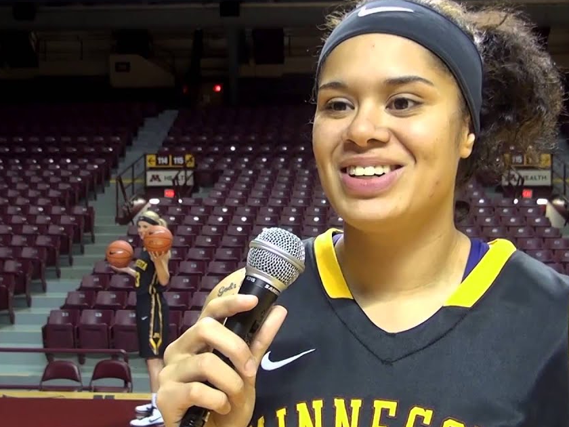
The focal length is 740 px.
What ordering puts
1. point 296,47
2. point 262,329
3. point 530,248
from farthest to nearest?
1. point 296,47
2. point 530,248
3. point 262,329

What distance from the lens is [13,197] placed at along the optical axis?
11365 mm

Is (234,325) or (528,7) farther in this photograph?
(528,7)

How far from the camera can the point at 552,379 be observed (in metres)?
1.15

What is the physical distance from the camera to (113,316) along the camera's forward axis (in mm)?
7571

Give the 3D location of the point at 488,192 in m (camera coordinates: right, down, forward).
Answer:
(3.36, -0.35, 12.14)

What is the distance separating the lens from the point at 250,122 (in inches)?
608

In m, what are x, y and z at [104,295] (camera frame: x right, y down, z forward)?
(-1.93, 0.88, 7.91)

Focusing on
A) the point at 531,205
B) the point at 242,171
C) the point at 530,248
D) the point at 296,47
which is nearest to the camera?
the point at 530,248

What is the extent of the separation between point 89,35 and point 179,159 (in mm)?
9128

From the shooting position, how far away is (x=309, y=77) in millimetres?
20001

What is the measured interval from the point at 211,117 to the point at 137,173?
2514 millimetres

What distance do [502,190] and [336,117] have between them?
11.4m

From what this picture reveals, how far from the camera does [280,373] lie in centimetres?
123

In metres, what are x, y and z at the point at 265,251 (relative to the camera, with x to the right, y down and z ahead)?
(-0.03, 0.06, 1.20)

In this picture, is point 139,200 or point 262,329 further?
point 139,200

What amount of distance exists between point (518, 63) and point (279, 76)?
18712 millimetres

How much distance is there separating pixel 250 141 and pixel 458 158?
42.7ft

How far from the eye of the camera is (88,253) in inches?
405

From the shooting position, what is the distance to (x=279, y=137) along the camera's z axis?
14.4 meters

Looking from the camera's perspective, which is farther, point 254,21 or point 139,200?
point 254,21

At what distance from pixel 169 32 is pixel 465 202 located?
19655mm

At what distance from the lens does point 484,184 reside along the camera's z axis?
1705 mm
